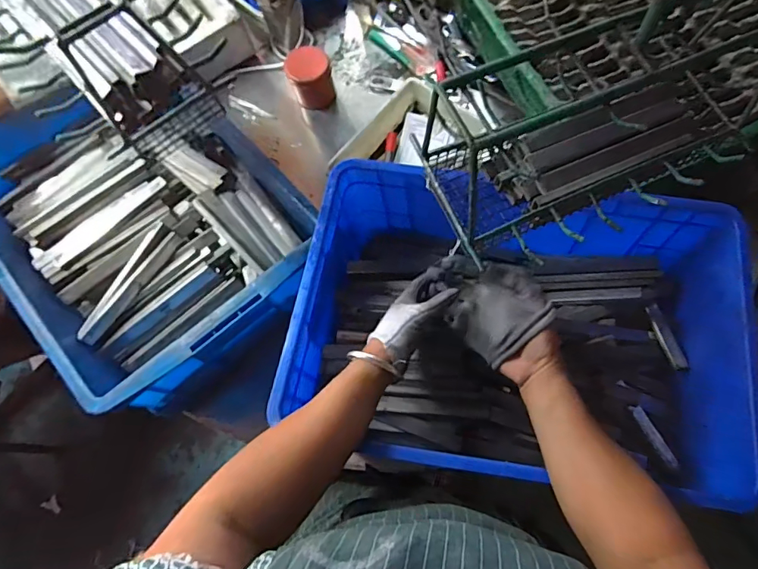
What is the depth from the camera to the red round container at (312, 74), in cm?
87.0
